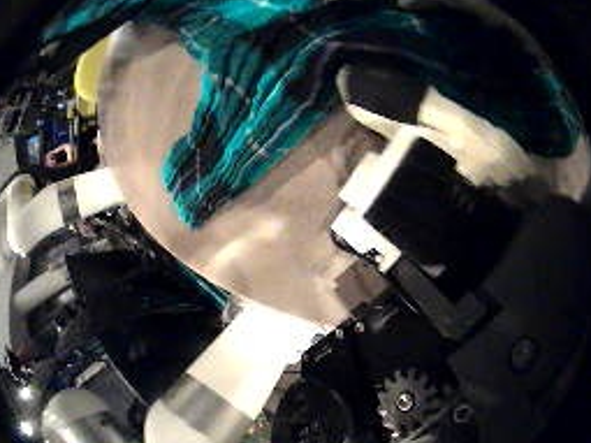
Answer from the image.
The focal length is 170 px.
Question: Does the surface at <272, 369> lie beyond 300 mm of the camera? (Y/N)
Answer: N.

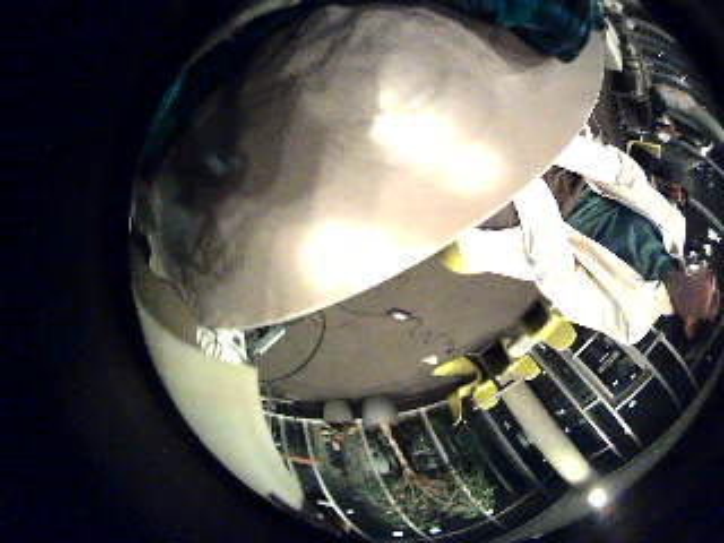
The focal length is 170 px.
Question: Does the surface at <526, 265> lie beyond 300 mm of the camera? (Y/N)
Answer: Y.

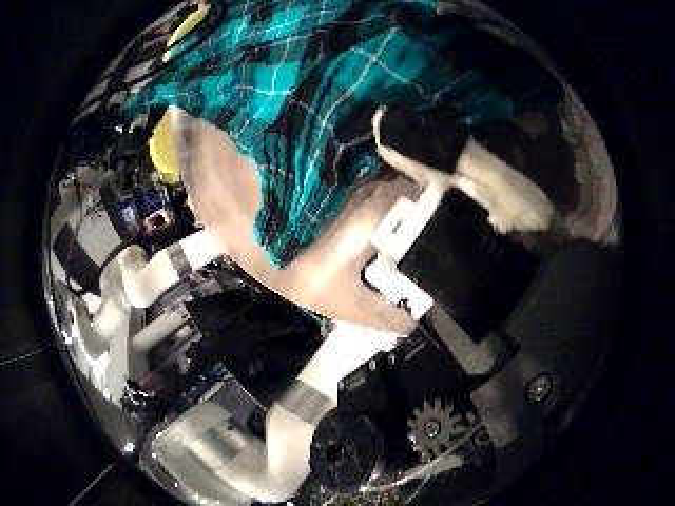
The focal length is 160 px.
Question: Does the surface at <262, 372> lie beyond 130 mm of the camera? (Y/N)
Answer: Y.

